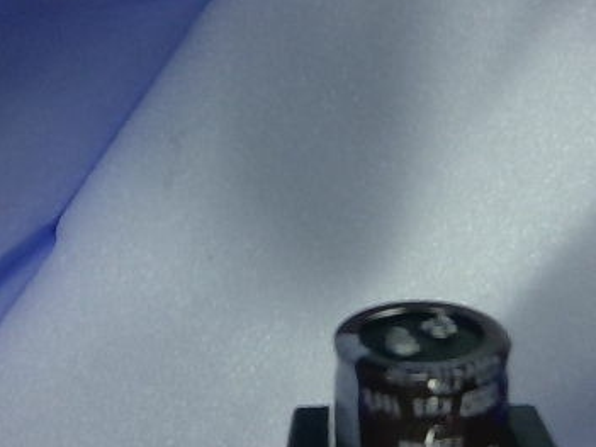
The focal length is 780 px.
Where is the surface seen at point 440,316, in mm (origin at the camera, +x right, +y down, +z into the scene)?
(26, 17, 145)

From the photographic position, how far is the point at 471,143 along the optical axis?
212mm

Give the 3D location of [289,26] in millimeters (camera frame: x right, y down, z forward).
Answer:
(-2, -53, 207)

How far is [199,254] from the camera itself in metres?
0.230

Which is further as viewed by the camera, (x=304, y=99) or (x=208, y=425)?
(x=208, y=425)

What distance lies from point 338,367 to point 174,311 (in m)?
0.108

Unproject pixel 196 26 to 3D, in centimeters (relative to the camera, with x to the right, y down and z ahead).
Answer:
(-2.7, -5.3, 20.8)

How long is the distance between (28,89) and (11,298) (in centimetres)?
12.8

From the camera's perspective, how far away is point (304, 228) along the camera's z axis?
225 millimetres

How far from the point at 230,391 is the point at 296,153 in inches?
3.02

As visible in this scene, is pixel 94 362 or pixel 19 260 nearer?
pixel 19 260

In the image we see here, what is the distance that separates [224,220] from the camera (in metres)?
0.226

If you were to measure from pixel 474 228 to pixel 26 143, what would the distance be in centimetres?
12.6

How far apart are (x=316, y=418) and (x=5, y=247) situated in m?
0.087

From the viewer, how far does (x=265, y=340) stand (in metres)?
0.237

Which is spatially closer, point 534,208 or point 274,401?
point 534,208

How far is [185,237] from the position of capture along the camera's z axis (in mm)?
229

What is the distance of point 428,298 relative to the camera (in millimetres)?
227

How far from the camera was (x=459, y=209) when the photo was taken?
0.218 metres

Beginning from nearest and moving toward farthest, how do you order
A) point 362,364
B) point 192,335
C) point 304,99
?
1. point 362,364
2. point 304,99
3. point 192,335

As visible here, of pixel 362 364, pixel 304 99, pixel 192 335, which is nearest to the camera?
pixel 362 364

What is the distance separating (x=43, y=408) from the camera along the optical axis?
25.1cm

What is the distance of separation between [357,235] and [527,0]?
0.079 meters
